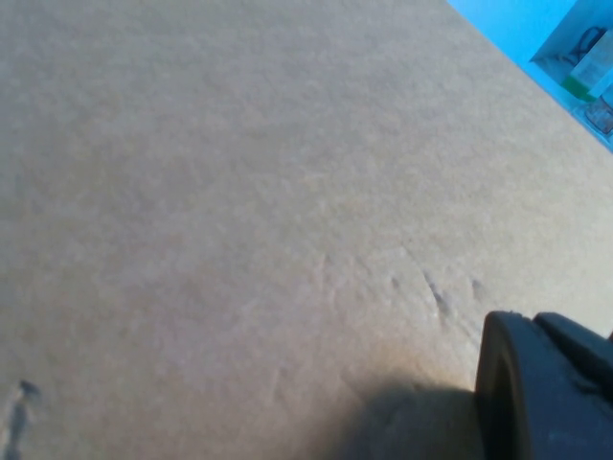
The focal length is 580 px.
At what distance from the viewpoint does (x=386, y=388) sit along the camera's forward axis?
12.0 cm

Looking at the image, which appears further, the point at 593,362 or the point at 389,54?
the point at 389,54

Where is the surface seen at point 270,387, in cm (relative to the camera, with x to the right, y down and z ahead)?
(-0.7, 2.9, 11.2)

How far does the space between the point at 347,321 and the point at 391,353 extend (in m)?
0.012

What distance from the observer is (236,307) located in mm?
120

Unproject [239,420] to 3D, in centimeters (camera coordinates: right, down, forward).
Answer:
(-1.2, 3.4, 10.6)

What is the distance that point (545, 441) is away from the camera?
75 millimetres

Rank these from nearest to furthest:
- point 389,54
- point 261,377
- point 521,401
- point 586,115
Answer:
1. point 521,401
2. point 261,377
3. point 389,54
4. point 586,115

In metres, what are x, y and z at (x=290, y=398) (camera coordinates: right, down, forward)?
(-0.003, 0.031, 0.112)

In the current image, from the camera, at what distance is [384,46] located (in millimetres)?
208

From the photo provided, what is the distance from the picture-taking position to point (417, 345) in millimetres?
130

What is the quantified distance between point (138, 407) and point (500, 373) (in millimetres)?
63

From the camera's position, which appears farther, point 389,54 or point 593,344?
point 389,54

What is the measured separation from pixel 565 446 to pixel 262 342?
0.060 meters

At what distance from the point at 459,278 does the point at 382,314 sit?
2.7 centimetres

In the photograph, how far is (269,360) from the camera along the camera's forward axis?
0.115m

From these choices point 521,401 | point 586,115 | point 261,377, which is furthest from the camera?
point 586,115

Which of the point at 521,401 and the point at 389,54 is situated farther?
the point at 389,54

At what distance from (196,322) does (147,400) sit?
0.018m

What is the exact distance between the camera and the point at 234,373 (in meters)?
0.111

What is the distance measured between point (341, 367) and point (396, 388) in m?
0.012

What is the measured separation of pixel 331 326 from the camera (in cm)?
12.5

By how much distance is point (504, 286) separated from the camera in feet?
0.495
